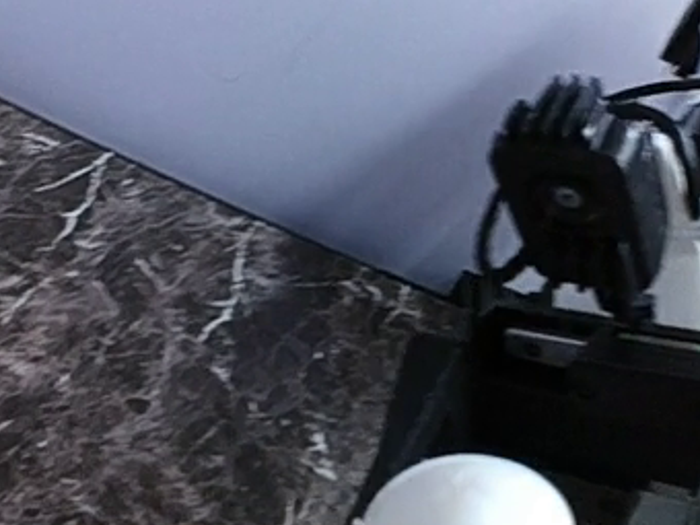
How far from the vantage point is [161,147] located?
0.791 metres

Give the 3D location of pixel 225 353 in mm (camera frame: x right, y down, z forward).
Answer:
(-100, 72, 556)

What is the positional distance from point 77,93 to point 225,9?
21.8 cm

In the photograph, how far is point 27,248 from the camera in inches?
21.89

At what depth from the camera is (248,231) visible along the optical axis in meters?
0.703

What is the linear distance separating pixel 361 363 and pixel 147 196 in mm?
269

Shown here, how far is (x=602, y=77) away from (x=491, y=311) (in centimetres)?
51.5

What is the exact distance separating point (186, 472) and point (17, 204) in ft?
0.990

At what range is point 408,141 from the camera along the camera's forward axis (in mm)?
734

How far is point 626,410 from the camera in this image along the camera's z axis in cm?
18.7

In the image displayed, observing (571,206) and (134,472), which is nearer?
(571,206)

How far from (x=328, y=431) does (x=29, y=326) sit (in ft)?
0.783

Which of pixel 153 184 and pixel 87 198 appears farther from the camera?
pixel 153 184

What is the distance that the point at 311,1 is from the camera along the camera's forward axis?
26.69 inches

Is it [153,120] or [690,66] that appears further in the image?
[153,120]

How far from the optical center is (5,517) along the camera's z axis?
36.8cm

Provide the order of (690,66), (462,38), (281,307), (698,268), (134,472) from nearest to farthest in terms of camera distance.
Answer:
1. (698,268)
2. (134,472)
3. (690,66)
4. (281,307)
5. (462,38)

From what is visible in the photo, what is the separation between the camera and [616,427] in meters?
0.198

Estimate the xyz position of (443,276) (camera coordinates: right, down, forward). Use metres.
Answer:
(0.107, 0.017, 0.807)

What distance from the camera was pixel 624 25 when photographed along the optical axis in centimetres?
62.7

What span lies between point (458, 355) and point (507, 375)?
2.0 centimetres

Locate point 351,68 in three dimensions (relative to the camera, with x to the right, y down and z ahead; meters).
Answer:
(-0.001, -0.197, 0.706)

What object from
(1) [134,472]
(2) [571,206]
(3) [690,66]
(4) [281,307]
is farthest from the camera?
(4) [281,307]
